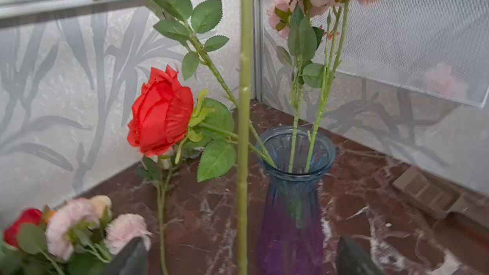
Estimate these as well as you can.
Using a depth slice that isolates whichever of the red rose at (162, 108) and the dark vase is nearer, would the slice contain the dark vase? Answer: no
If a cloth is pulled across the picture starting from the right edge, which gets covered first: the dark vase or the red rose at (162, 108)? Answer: the dark vase
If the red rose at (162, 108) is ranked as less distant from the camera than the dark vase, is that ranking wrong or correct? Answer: correct
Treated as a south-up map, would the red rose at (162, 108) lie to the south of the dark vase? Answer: yes
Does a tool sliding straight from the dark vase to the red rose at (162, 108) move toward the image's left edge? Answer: yes
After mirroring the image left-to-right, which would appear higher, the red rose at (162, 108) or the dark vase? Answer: the red rose
